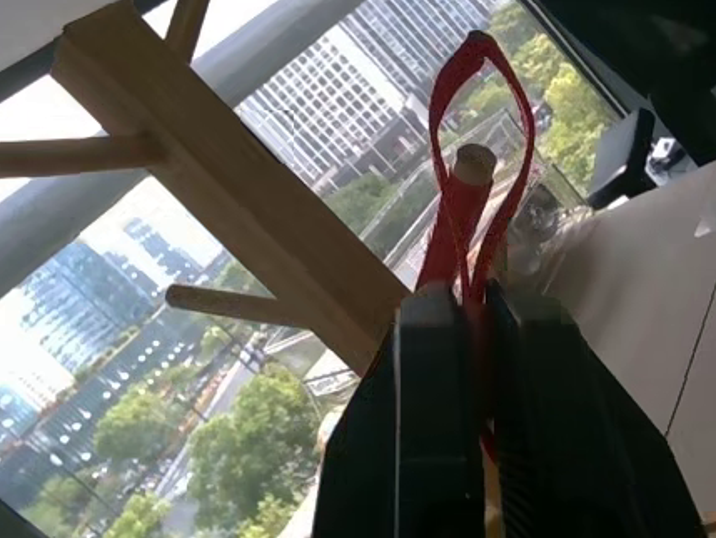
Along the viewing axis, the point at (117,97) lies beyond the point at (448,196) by 5.6 cm.
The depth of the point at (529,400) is 6.8 cm.
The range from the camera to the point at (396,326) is 7.9 cm.
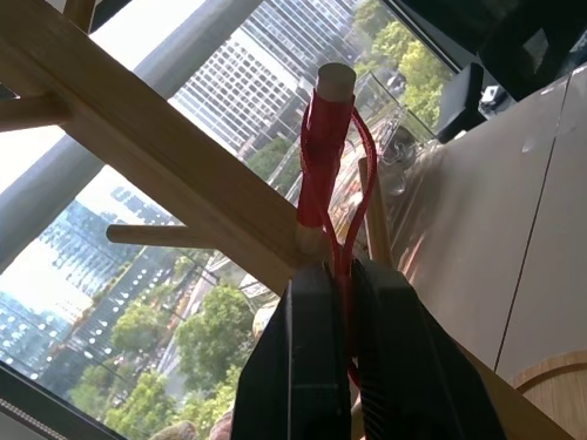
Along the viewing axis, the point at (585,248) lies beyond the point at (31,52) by 16.7 cm.
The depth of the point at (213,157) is 15.7 cm.
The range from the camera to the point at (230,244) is 16.5 cm.
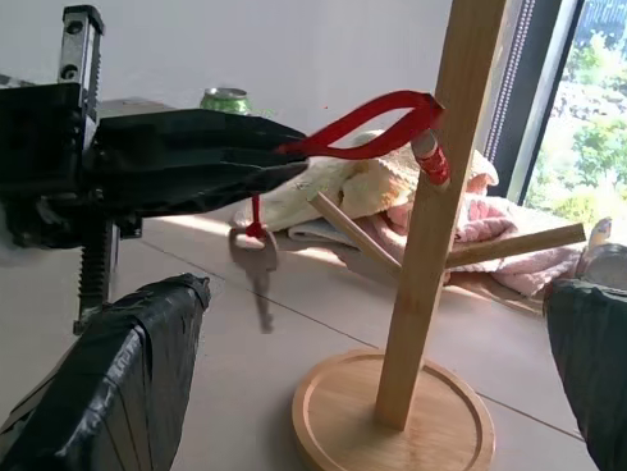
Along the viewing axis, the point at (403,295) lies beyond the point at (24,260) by 5.2 cm.
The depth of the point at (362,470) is 25.9 cm.
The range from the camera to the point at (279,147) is 18.2 cm.
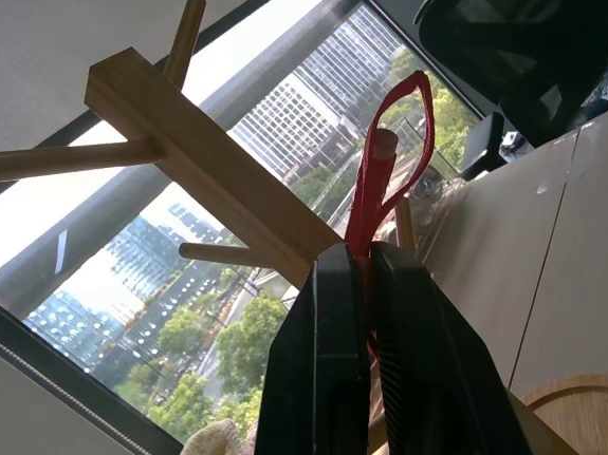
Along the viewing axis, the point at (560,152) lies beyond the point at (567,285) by 16.1 cm.
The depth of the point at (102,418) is 69.9 cm.
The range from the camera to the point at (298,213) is 16.2 cm.
